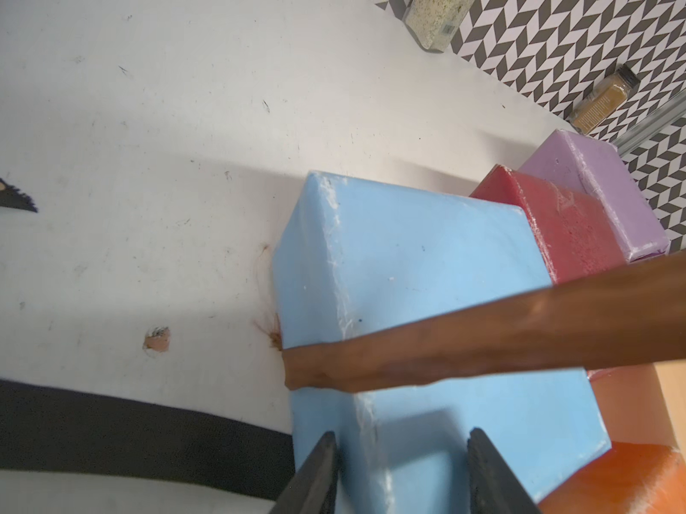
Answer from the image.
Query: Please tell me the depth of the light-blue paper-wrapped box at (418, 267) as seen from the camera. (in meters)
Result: 0.117 m
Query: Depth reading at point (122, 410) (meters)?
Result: 0.126 m
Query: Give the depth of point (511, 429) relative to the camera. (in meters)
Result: 0.102 m
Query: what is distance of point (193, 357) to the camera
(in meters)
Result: 0.142 m
